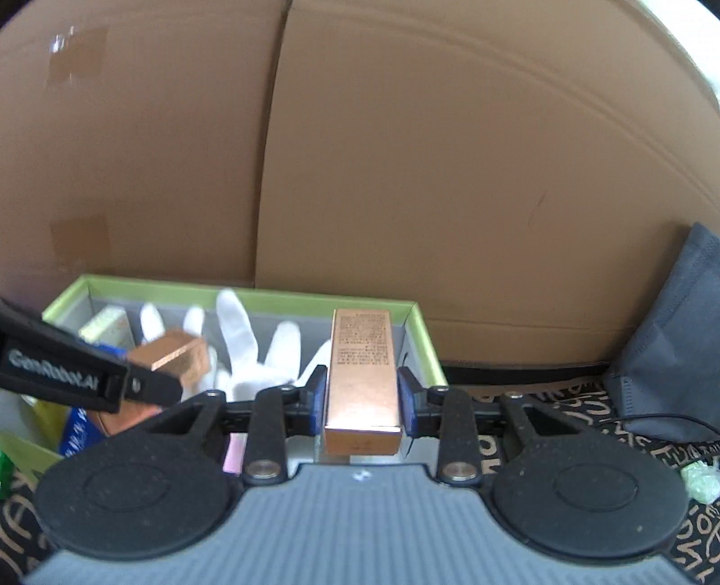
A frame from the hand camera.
[INFO] sensor-to-spot at pixel [91, 150] distance (mm): 176
[INFO] nearest pick (the spot at pixel [567, 400], the spot at pixel [355, 66]): spot at pixel [355, 66]
[INFO] the spot at pixel [631, 280] range from camera (mm): 290
